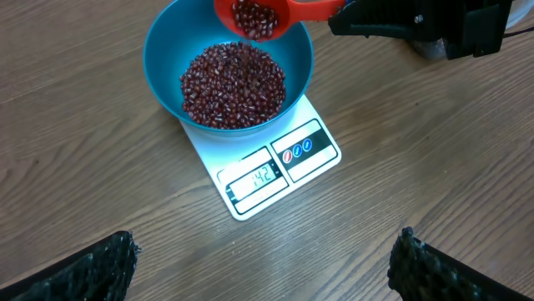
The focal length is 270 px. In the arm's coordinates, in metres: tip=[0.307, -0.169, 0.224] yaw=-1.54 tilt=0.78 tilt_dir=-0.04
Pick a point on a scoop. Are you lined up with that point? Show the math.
Scoop: pixel (254, 17)
Going straight down, the gripper lands at: (253, 242)
Offset right in the image ≈ -0.007 m
Offset up in the image ≈ 0.177 m
Image right, in the arm's axes = (cos(yaw), sin(yaw)) = (cos(-1.54), sin(-1.54)) = (0.031, -1.000)
Image up, in the arm's axes = (-sin(yaw), cos(yaw)) = (1.000, 0.031)
Move = offset right * image right + offset up * image up = -0.007 * (0.031, -1.000) + 0.177 * (1.000, 0.031) = (0.177, 0.012) m
Goal = tip + move = (0.307, -0.169) + (0.177, 0.012) = (0.484, -0.157) m
Distance to move = sqrt(0.177^2 + 0.012^2) = 0.177 m
Lined up (within 0.02 m)? 0.177 >= 0.02, so no
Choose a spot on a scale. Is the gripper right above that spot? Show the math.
Scale: pixel (275, 170)
Going straight down, the gripper lands at: (253, 242)
Offset right in the image ≈ 0.024 m
Offset up in the image ≈ 0.081 m
Image right, in the arm's axes = (cos(yaw), sin(yaw)) = (cos(-1.54), sin(-1.54)) = (0.031, -1.000)
Image up, in the arm's axes = (-sin(yaw), cos(yaw)) = (1.000, 0.031)
Move = offset right * image right + offset up * image up = 0.024 * (0.031, -1.000) + 0.081 * (1.000, 0.031) = (0.082, -0.021) m
Goal = tip + move = (0.307, -0.169) + (0.082, -0.021) = (0.389, -0.190) m
Distance to move = sqrt(0.082^2 + (-0.021)^2) = 0.085 m
Lined up (within 0.02 m)? 0.085 >= 0.02, so no
